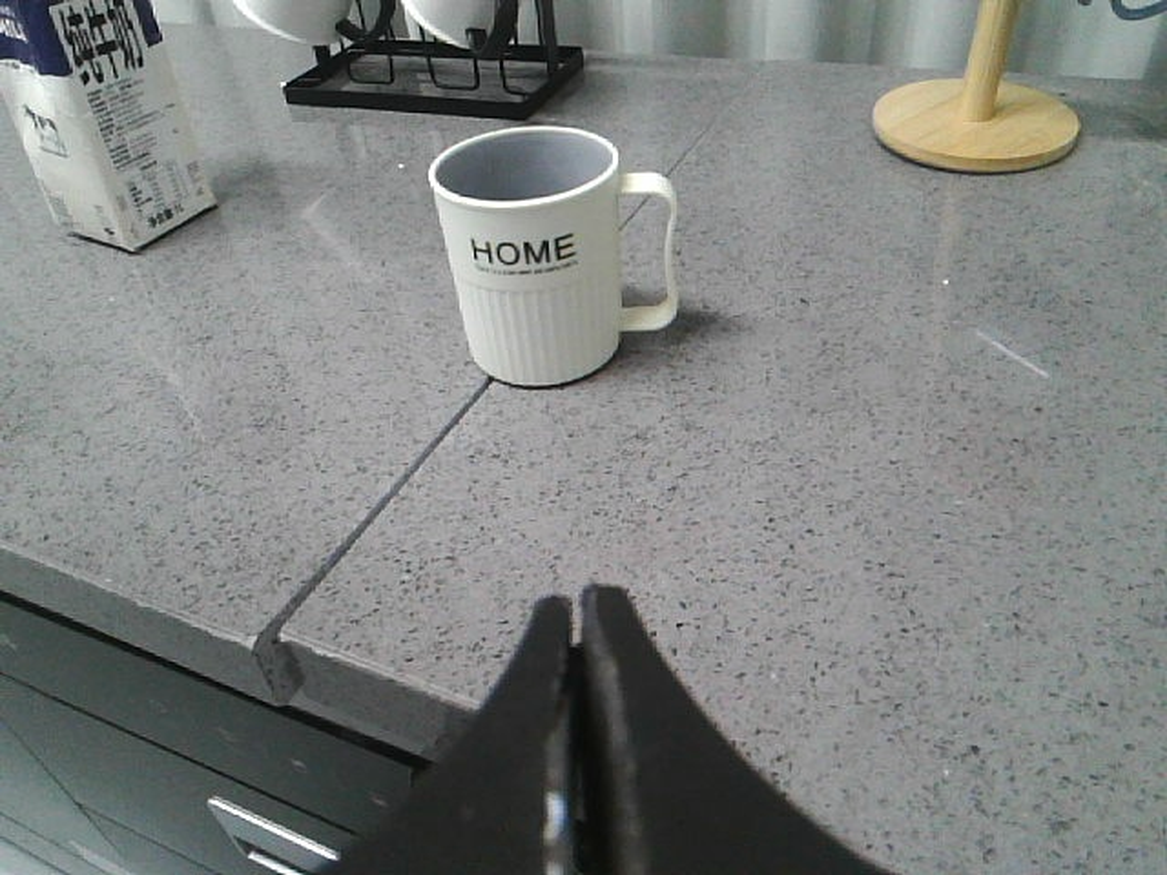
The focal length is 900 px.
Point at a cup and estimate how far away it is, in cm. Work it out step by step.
Pixel: (520, 168)
Opposite edges: (537, 127), (595, 368)
Apparent size = √((595 − 537)² + (368 − 127)²) = 248 px
Physical size ≈ 11.4 cm
Distance = focal length × physical size ÷ apparent size = 900 × 11.4 ÷ 248 = 41.4 cm
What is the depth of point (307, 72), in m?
0.771
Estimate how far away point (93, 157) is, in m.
0.520
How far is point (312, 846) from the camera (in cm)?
52.1
